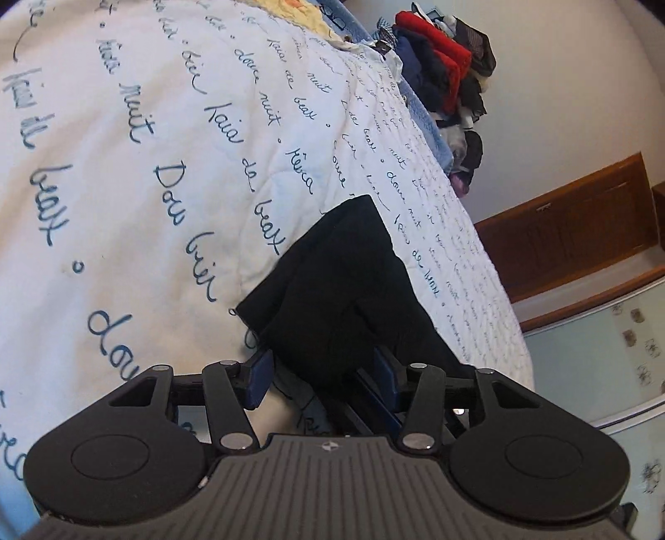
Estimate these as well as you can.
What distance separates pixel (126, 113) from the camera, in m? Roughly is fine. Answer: 0.13 meters
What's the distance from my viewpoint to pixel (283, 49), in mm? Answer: 291 millimeters
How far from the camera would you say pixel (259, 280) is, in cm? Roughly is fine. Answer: 19 centimeters
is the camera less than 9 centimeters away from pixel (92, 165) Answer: no
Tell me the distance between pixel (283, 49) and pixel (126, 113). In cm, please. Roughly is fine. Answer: 24 centimeters
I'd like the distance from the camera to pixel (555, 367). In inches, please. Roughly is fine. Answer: 48 inches
